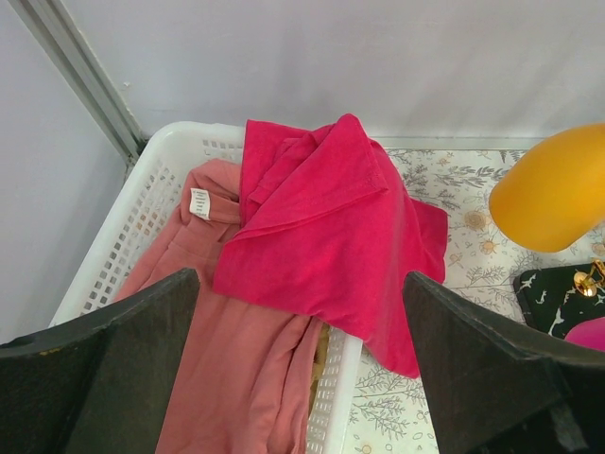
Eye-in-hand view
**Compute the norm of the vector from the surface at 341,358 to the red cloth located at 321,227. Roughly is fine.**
121 mm

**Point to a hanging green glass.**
no hanging green glass visible

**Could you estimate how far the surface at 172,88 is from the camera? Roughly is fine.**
472 mm

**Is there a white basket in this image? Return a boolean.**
true

